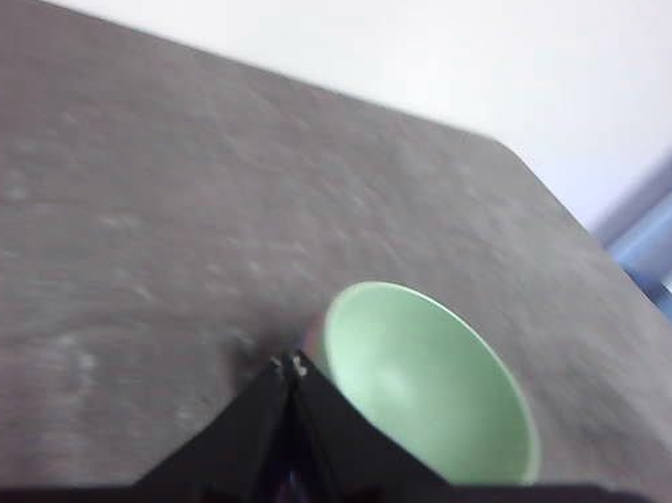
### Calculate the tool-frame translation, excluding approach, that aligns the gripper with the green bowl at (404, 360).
8.2 centimetres right, then 15.2 centimetres down.

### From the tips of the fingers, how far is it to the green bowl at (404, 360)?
About 31.0 centimetres.

